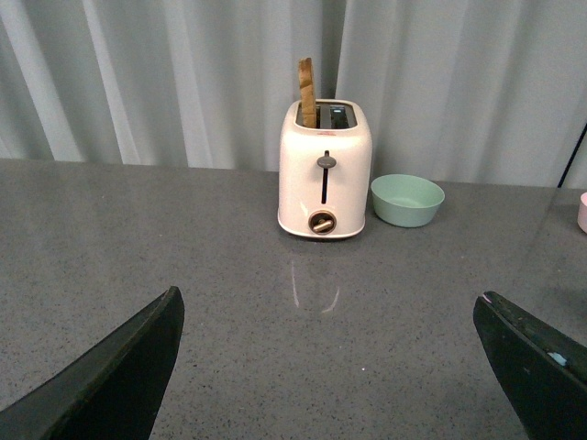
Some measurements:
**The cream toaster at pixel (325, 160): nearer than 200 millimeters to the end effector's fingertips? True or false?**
False

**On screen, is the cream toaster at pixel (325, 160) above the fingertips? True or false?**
True

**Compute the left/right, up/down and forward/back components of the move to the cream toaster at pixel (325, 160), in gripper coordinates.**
Right: 32 millimeters; down: 91 millimeters; forward: 362 millimeters

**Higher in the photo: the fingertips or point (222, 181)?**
Point (222, 181)

